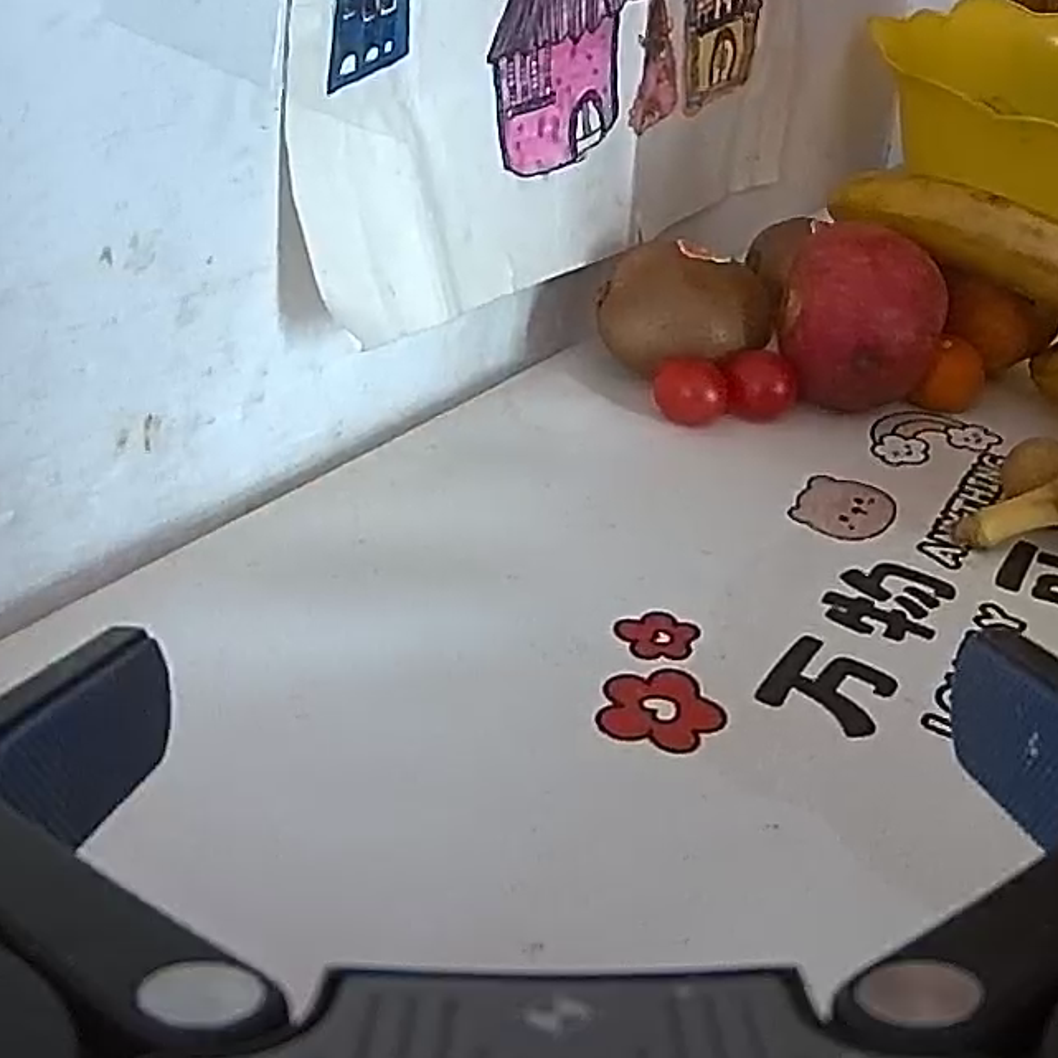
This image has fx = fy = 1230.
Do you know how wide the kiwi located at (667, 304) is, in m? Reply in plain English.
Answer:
A grasp on the kiwi located at (667, 304) requires a jaw opening of about 0.045 meters.
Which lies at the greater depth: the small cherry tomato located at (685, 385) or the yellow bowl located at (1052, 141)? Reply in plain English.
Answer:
When the small cherry tomato located at (685, 385) and the yellow bowl located at (1052, 141) are compared by camera distance, the farther is the yellow bowl.
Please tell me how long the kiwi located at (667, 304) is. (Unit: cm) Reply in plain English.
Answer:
The longest visible dimension of the kiwi located at (667, 304) is 6.6 centimeters.
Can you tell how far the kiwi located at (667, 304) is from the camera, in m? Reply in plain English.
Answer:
Seen from the camera, the kiwi located at (667, 304) lies at a depth of 0.446 meters.
